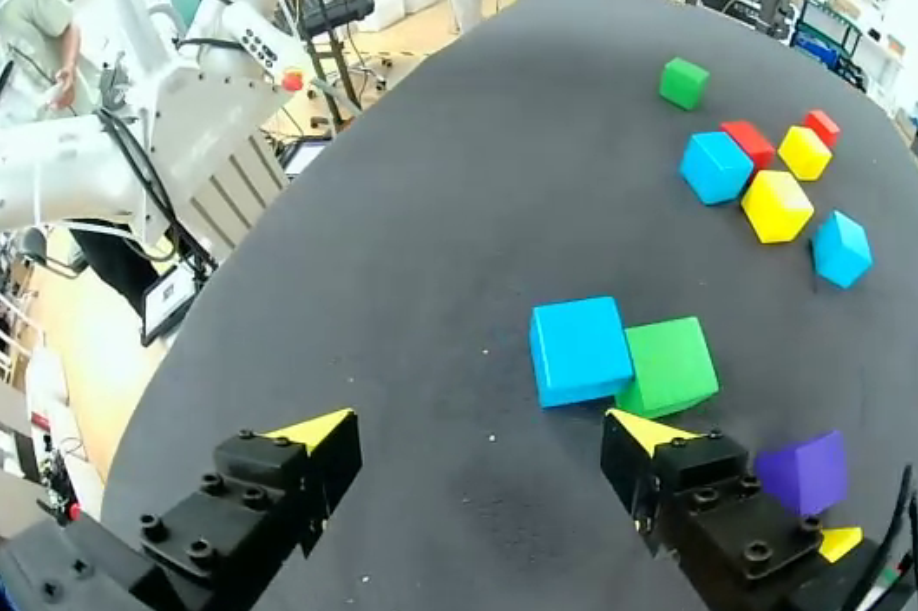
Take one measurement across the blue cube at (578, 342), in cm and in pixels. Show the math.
Physical size ≈ 3.3 cm
Endpoints: (571, 302), (589, 399)
Apparent size = √((589 − 571)² + (399 − 302)²) = 99 px
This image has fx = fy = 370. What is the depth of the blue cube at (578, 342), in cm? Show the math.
Distance = focal length × physical size / apparent size = 370 × 3.3 / 99 = 12.3 cm
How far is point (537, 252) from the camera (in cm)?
17.1
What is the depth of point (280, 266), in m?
0.176
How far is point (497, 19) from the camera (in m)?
0.338
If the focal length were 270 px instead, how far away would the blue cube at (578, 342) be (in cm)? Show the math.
Distance = focal length × physical size / apparent size = 270 × 3.3 / 99 = 9.0 cm
